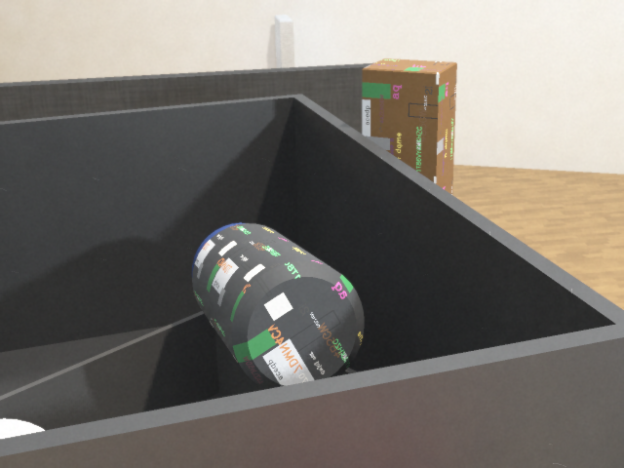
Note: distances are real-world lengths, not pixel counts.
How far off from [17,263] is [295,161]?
21.3 cm

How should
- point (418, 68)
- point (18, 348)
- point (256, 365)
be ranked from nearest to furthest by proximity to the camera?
point (256, 365)
point (418, 68)
point (18, 348)

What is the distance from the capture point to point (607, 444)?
0.970ft

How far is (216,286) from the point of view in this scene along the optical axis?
43.8 cm

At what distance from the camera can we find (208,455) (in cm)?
24.9

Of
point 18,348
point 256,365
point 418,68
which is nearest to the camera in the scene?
point 256,365

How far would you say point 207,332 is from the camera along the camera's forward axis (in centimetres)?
54.5

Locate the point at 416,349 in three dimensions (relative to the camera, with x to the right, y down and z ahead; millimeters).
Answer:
(56, 62, 465)

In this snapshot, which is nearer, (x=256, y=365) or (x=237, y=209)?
(x=256, y=365)

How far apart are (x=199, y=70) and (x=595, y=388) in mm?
3684

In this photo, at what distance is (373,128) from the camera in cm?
54.1

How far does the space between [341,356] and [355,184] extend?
14.8 cm

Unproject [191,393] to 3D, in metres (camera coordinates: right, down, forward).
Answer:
(-0.076, 0.101, 0.548)

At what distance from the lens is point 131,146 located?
60.7cm

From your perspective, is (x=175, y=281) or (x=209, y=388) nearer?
(x=209, y=388)

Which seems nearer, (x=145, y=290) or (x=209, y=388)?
(x=209, y=388)

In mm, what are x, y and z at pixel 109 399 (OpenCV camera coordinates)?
(-117, 96, 502)

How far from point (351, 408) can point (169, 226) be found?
0.400 meters

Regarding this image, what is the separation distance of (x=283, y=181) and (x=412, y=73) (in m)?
0.166

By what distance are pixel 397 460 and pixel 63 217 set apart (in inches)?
15.89

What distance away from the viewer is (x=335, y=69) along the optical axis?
2.834ft

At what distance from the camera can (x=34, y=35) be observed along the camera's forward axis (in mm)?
4007

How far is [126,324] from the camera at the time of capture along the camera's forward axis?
652 mm
